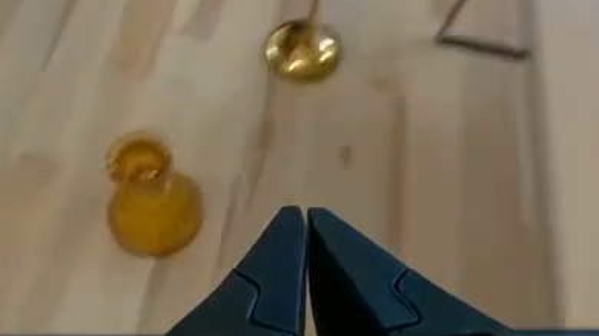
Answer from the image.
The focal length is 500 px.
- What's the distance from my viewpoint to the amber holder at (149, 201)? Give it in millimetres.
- Somewhere near 317 millimetres.
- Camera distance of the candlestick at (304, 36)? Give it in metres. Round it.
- Roughly 0.44 metres.
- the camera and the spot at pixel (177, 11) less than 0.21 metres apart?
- Nope.
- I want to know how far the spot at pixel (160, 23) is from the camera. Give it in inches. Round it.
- Depth: 17 inches.
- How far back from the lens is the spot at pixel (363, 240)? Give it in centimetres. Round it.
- Close to 9 centimetres.
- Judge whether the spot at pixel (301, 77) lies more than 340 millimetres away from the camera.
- Yep.
